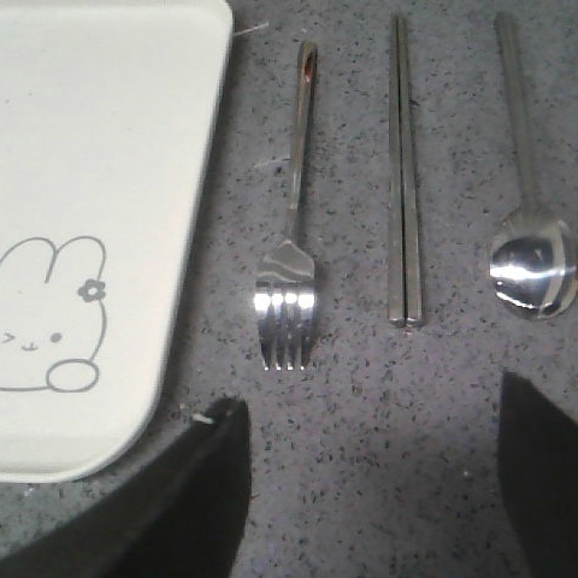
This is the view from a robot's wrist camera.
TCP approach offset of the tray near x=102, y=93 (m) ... 0.224
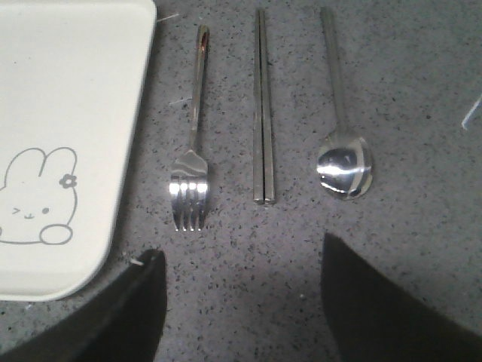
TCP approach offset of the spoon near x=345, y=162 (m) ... 0.140
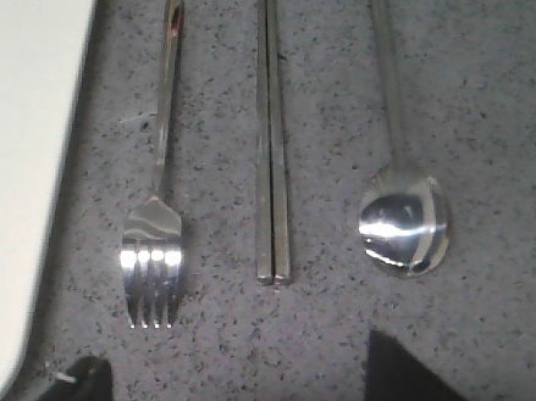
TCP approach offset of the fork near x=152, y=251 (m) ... 0.130
